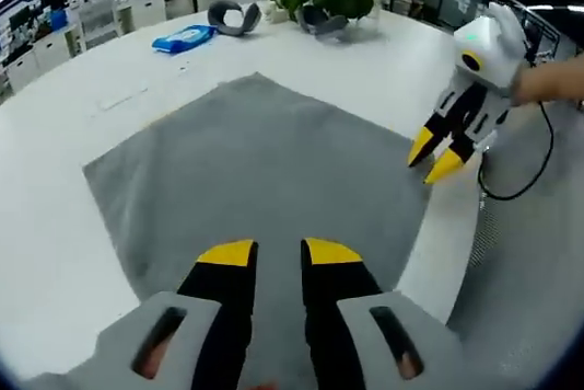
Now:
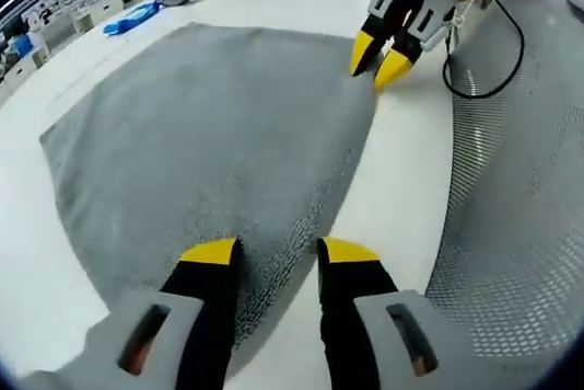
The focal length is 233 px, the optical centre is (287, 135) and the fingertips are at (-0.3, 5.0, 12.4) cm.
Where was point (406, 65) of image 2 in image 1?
[457, 164]
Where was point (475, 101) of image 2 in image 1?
[497, 202]
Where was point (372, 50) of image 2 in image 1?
[430, 145]
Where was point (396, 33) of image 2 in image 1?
[454, 132]
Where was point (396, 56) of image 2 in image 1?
[451, 155]
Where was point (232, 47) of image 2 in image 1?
[300, 118]
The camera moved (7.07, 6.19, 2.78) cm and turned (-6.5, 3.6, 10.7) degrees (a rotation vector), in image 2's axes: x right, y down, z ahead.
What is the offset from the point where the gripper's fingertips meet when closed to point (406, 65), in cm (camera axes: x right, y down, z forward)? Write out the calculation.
Match in image 1: (457, 164)
Lens distortion: too large to triangulate
Depth by eye ~ 18.9 cm
Right of the camera ~ 11.0 cm
Down from the camera ~ -6.5 cm
Offset = (right, down, depth) - fingertips = (11.0, -6.5, 18.9) - (-0.3, 5.0, 12.4) = (11.3, -11.5, 6.5) cm
Is that point where the fingertips would close? no
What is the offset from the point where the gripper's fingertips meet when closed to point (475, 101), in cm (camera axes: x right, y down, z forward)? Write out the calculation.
Match in image 1: (497, 202)
Lens distortion: too large to triangulate
Depth by eye ~ 18.9 cm
Right of the camera ~ 20.4 cm
Down from the camera ~ -3.7 cm
Offset = (right, down, depth) - fingertips = (20.4, -3.7, 18.9) - (-0.3, 5.0, 12.4) = (20.7, -8.7, 6.5) cm
Is that point where the fingertips would close? no
